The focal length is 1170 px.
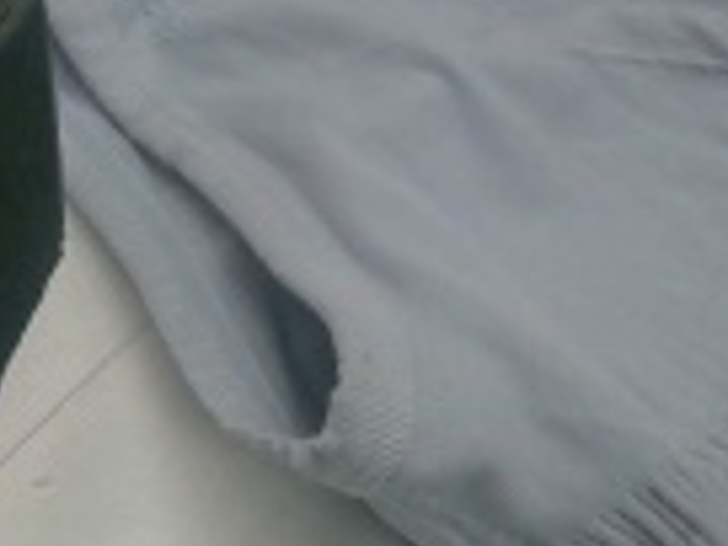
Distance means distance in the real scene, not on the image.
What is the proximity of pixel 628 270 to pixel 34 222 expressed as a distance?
18.8 cm

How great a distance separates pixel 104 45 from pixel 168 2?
22 mm

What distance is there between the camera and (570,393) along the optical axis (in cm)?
23.3

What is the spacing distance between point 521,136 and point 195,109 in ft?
0.266

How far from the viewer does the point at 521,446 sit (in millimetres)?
220

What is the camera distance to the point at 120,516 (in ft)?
0.722

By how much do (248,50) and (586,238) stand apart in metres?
0.092

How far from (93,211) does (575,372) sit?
10.6 centimetres

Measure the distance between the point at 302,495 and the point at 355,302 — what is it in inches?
1.55

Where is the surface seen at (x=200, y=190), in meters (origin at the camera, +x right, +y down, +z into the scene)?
(-0.035, -0.018, 0.250)

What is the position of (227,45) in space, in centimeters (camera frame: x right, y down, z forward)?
(-3.3, -5.5, 27.6)

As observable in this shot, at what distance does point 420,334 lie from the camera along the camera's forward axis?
230 mm

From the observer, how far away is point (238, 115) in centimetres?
26.4

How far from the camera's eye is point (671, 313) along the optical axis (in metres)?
0.265

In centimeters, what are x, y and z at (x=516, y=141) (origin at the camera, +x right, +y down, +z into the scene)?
(3.8, -3.3, 28.6)

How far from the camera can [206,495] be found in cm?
22.6

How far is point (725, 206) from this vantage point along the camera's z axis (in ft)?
0.946

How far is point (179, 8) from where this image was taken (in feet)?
0.895
